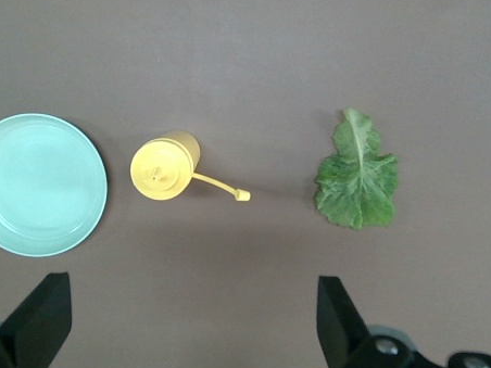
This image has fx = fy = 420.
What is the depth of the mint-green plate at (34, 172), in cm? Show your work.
Physical size ≈ 19.6 cm
Opposite edges: (34, 114), (34, 255)
Size in pixels = 255 - 114 = 141 px
Distance from the camera = focal length · physical size / size in pixels = 420 · 19.6 / 141 = 58.4 cm
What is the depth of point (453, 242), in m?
0.603
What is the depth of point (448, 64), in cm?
58.5
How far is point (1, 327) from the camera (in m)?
0.116
